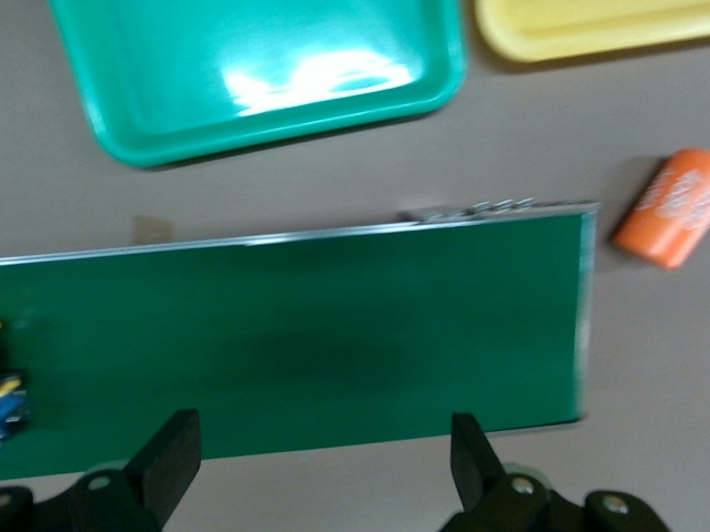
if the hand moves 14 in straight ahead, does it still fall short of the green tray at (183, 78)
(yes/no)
no
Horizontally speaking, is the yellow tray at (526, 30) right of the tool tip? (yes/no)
yes
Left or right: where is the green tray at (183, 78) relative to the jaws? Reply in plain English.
To grasp the green tray at (183, 78), the jaws have to slide left.
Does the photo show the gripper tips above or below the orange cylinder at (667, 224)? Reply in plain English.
In the photo, the gripper tips are below the orange cylinder at (667, 224).
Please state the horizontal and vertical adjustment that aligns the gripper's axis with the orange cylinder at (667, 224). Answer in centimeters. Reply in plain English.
To line the gripper up with the orange cylinder at (667, 224) in its own frame, it should move 24.2 cm to the right and 7.4 cm up.
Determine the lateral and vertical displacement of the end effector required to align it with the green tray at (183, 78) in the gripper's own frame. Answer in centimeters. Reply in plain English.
In the tool frame, pointing the fingers straight at the green tray at (183, 78) calls for a shift of 11.0 cm to the left and 17.6 cm up.
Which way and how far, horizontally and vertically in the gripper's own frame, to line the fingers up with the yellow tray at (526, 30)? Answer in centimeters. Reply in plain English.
The in-plane displacement from the gripper axis to the yellow tray at (526, 30) amounts to 13.1 cm to the right and 21.0 cm up.
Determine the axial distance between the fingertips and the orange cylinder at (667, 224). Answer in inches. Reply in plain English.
The forward offset of the orange cylinder at (667, 224) from the gripper's fingertips along the approach axis is 6.3 in.
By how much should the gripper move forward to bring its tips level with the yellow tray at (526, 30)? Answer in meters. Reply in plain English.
The fingertips would come level with the yellow tray at (526, 30) after a forward move of 0.161 m.
